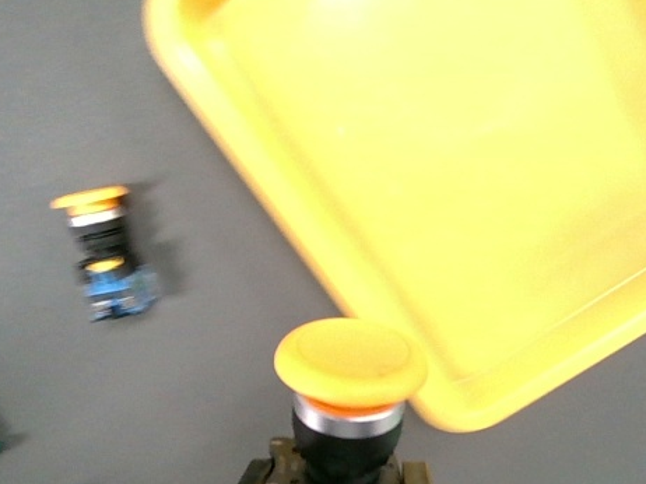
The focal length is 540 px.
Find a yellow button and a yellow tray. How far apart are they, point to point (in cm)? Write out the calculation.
Yellow button: at (353, 363), depth: about 14.4 cm
Yellow tray: at (515, 165), depth: about 34.0 cm
Difference in the image plane: about 14.4 cm
Depth difference = 34.0 - 14.4 = 19.6 cm
Straight-line distance = sqrt(difference in the image plane^2 + depth difference^2) = sqrt(14.4^2 + 19.6^2) = 24.3 cm
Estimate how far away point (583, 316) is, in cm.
37.2
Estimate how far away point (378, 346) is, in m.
0.15
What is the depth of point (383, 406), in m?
0.14
